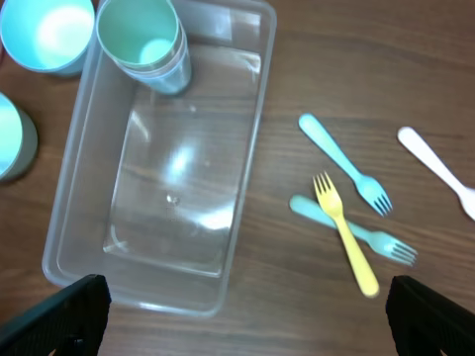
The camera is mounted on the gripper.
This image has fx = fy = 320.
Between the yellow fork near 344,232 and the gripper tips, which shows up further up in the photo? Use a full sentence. In the photo, the yellow fork near 344,232 appears further up.
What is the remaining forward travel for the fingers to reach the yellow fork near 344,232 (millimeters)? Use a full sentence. The yellow fork near 344,232 lies ahead of the gripper tips, along the gripper axis, by 248 millimeters.
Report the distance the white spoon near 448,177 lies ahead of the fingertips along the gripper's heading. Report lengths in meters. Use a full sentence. The forward offset of the white spoon near 448,177 from the gripper's fingertips along the tool axis is 0.283 meters.
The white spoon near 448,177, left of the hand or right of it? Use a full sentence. In this image, the white spoon near 448,177 sits on the gripper's right.
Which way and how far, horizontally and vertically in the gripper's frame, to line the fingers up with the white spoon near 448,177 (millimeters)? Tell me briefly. It's 249 millimeters to the right and 91 millimeters down.
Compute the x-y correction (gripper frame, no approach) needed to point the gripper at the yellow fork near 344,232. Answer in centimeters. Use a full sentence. It's 12.0 centimeters to the right and 14.8 centimeters down in the gripper's frame.
